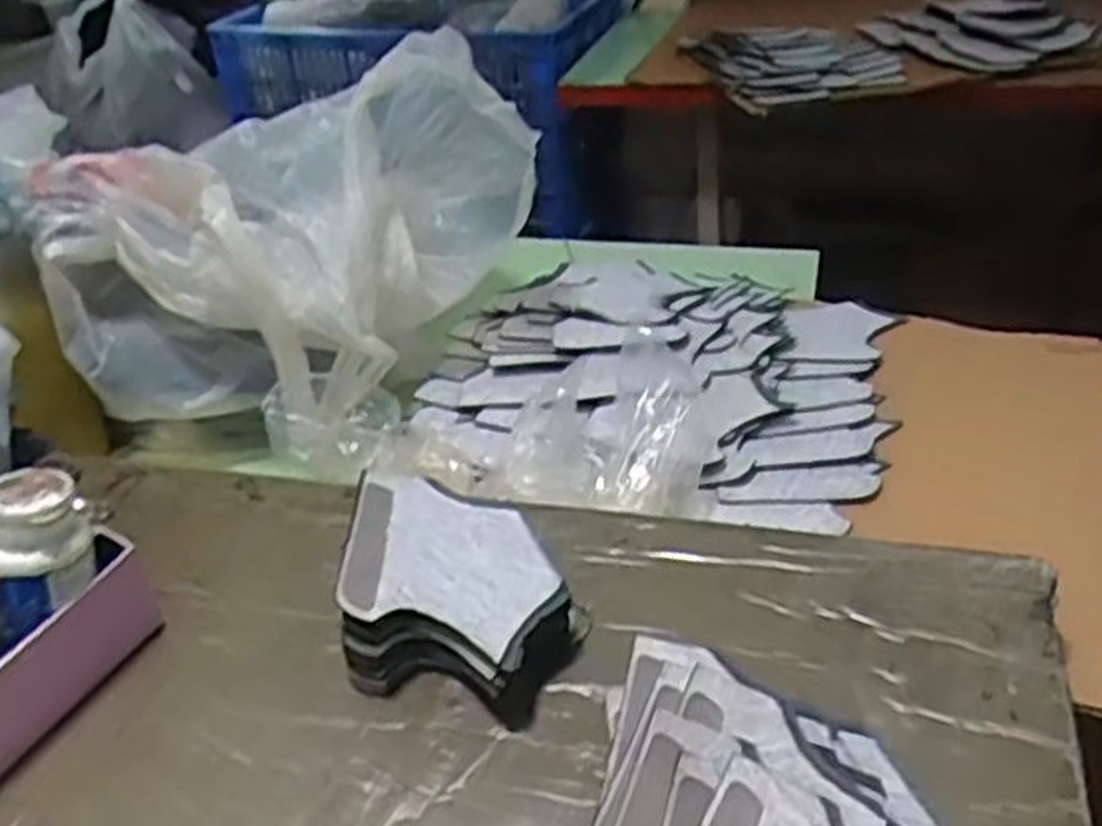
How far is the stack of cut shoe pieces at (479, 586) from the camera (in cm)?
52.6
